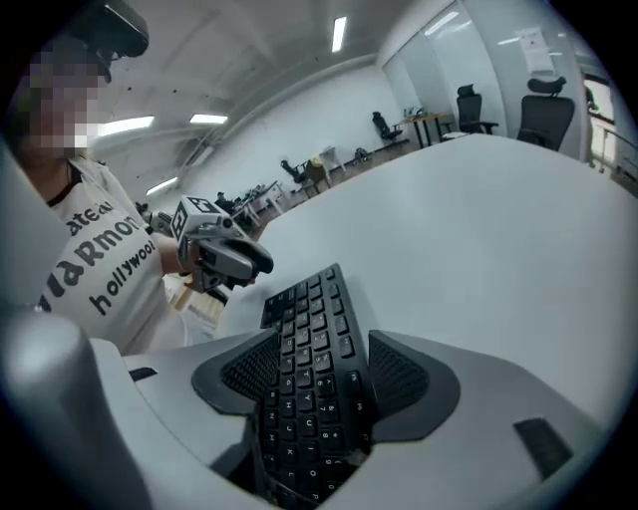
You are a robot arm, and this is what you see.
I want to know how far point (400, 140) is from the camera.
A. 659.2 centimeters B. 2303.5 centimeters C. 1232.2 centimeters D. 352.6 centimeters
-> D
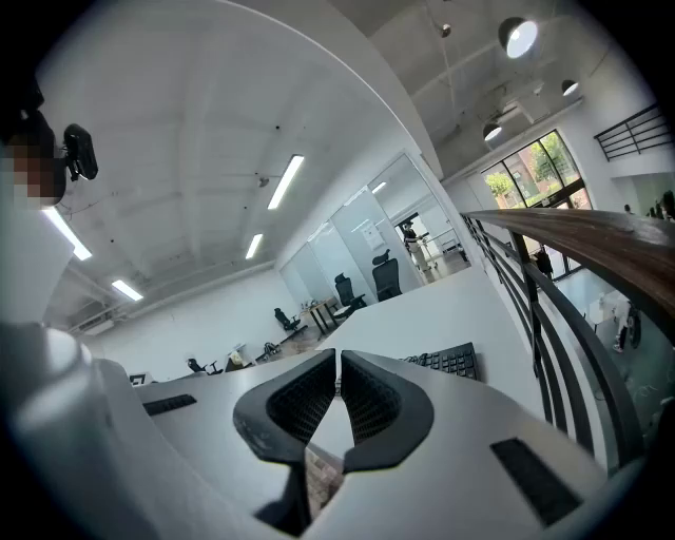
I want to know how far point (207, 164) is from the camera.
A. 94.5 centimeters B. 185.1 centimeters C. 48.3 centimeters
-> B
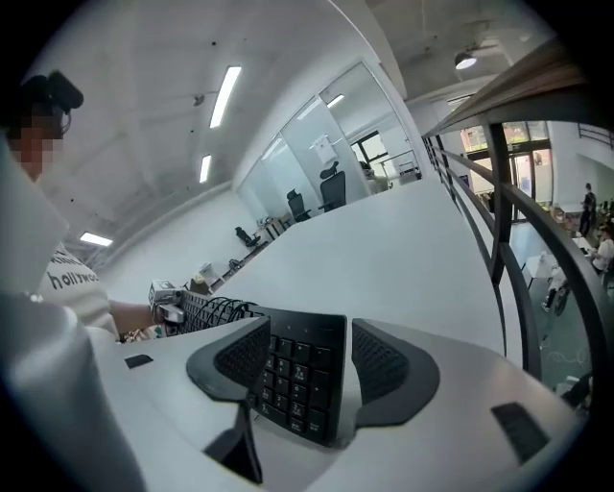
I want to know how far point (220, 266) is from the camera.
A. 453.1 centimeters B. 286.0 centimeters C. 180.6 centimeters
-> A
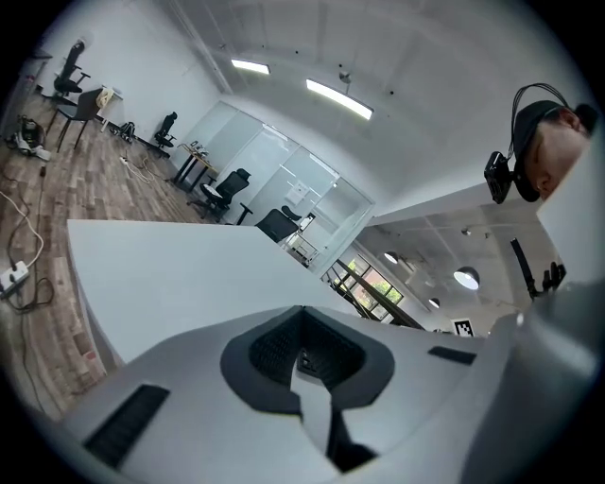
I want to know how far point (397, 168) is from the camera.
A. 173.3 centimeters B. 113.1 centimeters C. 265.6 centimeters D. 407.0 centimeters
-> C
